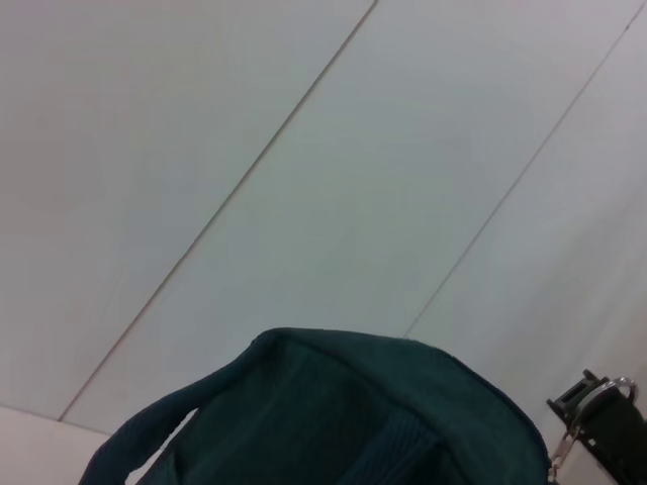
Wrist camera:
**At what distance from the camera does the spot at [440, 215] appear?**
approx. 736 millimetres

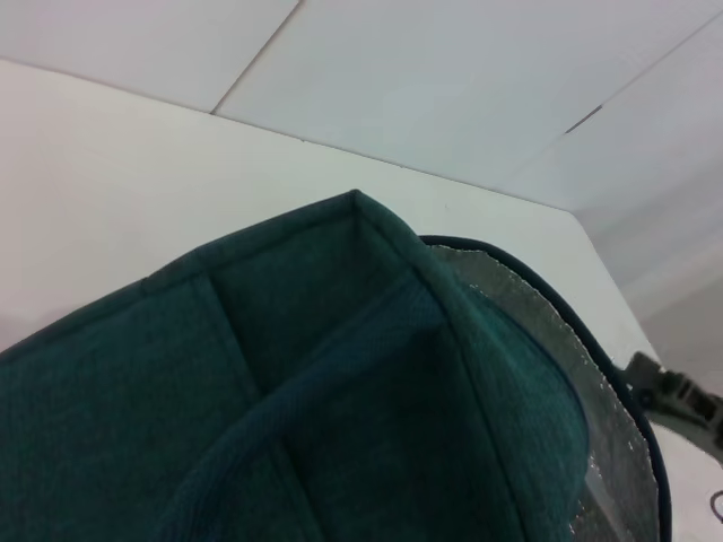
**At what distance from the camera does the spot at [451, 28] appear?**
approx. 516 millimetres

